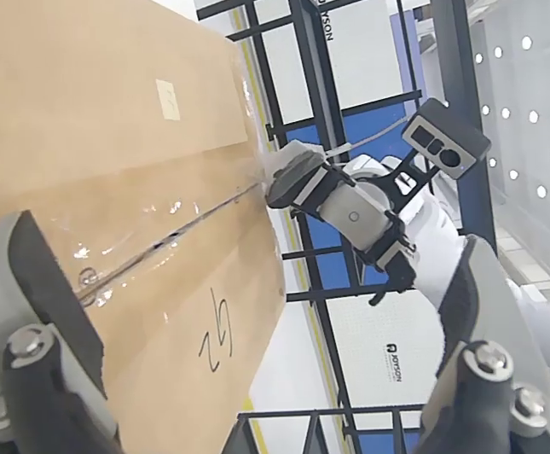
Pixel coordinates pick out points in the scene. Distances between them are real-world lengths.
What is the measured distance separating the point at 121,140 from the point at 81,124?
0.074 feet

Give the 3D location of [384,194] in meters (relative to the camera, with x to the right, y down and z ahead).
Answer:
(0.102, -0.030, 0.384)

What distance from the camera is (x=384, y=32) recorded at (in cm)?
267.5

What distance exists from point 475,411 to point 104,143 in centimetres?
14.1

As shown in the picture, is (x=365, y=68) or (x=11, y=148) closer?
(x=11, y=148)

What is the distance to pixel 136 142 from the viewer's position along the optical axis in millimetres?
171

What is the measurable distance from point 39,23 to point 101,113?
3.5 cm

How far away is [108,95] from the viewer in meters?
0.157

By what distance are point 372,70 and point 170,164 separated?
9.405 ft

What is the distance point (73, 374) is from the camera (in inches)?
3.02

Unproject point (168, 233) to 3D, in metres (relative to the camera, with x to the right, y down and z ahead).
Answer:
(-0.049, 0.003, 0.186)

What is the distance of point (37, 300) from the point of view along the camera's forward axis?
8.1cm

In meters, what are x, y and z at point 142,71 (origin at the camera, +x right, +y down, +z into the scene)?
(-0.061, -0.071, 0.184)

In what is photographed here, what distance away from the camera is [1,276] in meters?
0.080

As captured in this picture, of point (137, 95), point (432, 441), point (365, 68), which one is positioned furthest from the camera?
point (365, 68)

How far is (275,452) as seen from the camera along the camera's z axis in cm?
219.2

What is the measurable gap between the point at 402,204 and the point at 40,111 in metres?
0.354

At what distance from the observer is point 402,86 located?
9.058 ft

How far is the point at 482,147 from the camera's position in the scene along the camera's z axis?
1.082ft

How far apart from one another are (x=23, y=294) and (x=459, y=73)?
3.250ft

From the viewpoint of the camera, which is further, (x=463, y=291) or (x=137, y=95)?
(x=137, y=95)

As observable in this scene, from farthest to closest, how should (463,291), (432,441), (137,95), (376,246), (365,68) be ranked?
(365,68) → (376,246) → (137,95) → (463,291) → (432,441)

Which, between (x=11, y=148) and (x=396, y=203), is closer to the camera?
(x=11, y=148)
